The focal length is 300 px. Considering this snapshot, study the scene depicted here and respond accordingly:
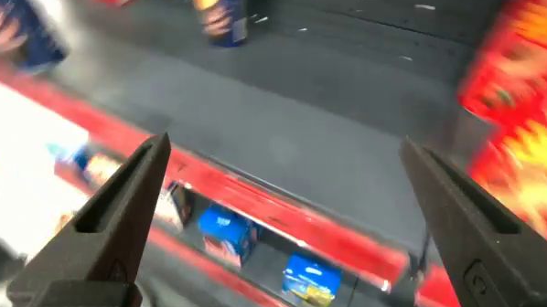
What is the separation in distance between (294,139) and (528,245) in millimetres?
298

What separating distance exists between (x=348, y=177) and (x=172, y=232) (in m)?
0.556

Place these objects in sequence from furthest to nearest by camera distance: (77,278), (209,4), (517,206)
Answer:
1. (209,4)
2. (517,206)
3. (77,278)

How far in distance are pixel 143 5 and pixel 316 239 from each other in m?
0.564

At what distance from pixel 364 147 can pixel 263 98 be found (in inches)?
5.95

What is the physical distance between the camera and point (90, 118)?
1.332 feet

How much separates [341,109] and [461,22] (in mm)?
229

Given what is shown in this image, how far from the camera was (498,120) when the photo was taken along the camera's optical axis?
36.4 centimetres

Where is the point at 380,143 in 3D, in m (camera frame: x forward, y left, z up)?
(0.362, -0.129, 0.012)

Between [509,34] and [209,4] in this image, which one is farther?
[209,4]

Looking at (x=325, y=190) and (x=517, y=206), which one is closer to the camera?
(x=517, y=206)

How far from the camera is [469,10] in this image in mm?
425

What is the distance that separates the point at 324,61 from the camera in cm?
46.7

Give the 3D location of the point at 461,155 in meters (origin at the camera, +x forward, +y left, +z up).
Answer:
(0.348, -0.215, -0.003)

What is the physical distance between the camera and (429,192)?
0.105m

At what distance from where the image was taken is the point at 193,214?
0.759m

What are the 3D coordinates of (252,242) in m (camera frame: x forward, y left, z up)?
(0.690, 0.047, -0.205)

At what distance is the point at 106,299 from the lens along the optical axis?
0.201 ft

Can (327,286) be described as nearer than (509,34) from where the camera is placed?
No

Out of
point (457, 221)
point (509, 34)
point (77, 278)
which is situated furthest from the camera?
point (509, 34)

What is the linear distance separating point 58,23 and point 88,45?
0.115 meters

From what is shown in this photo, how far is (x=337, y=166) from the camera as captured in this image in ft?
1.125

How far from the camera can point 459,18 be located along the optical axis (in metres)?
0.438
